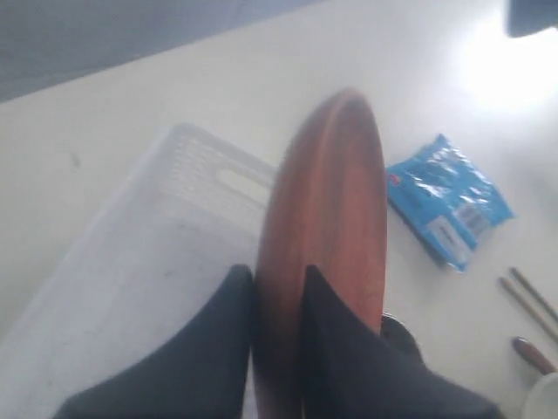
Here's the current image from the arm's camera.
between the spot at pixel (525,106) and the spot at pixel (168,105) which is further from camera
=> spot at pixel (525,106)
distance camera the spot at pixel (464,235)
I need it in millimetres. Leave out the unit.
=> 422
How far into the scene is the spot at pixel (85,190), counting from the camera in millimetres? Leave out the unit.
=> 343
I need the actual distance from the spot at pixel (192,348) to the spot at pixel (448,359), not the on-screen one. I need it in millimetres. Leave out the unit.
=> 383
In three-dimensional space, how far apart are the spot at pixel (85,190) and the spot at pixel (168,105) in millimetres? Leave out the unit.
=> 116
So how much further back is the spot at pixel (448,359) than the spot at pixel (192,348), then in millimetres? Leave out the unit.
=> 320
Estimate the camera's range to the spot at pixel (490,333). I need it in millimetres. Leave out the unit.
=> 422
The spot at pixel (490,333) to the spot at pixel (525,106), how far in millimetres? Leave out the unit.
=> 365
